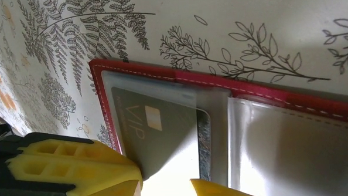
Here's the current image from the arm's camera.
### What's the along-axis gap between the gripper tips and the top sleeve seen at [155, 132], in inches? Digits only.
0.9

